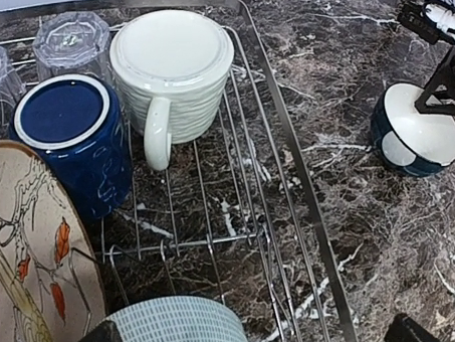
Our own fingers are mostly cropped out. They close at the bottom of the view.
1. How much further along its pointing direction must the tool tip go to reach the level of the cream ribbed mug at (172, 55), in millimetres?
About 204mm along the axis.
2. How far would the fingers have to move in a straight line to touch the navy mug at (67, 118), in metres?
0.187m, roughly.
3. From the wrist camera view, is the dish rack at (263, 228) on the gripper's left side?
no
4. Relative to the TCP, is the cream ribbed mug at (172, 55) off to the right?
no
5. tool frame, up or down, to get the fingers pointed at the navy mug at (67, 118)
In the gripper frame, pointing straight at the navy mug at (67, 118) requires the gripper to move up.
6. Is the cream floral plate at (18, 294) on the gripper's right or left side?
Left!
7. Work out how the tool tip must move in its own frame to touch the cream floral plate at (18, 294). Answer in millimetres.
You'd move 123mm left, 37mm down and 39mm forward.
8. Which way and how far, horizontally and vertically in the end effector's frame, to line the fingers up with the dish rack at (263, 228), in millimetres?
In gripper coordinates, pointing the fingers straight at the dish rack at (263, 228) calls for a shift of 11mm right and 103mm down.
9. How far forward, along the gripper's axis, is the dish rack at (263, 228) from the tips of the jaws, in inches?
Close to 7.9in.
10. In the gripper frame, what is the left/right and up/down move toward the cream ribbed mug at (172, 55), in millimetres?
It's 63mm left and 55mm up in the gripper's frame.
